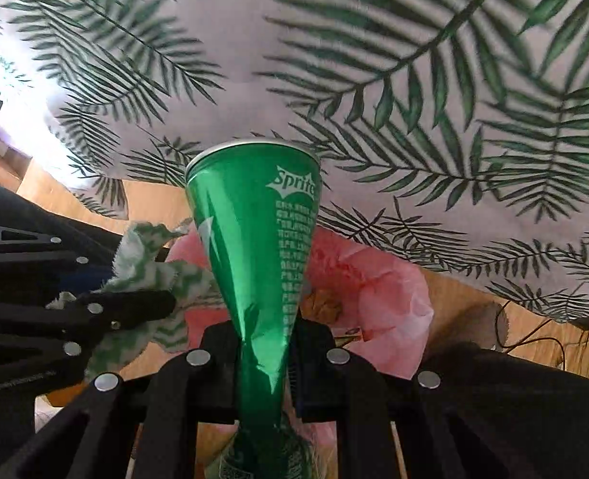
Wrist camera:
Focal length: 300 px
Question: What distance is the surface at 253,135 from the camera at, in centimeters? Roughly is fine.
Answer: ~18 cm

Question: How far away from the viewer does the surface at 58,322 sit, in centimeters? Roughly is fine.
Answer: ~9 cm

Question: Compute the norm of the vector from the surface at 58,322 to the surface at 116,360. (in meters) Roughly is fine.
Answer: ~0.05 m

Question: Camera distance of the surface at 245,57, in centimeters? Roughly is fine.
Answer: ~12 cm

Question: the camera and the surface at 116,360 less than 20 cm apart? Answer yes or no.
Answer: yes

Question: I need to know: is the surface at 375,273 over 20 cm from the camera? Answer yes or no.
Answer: yes

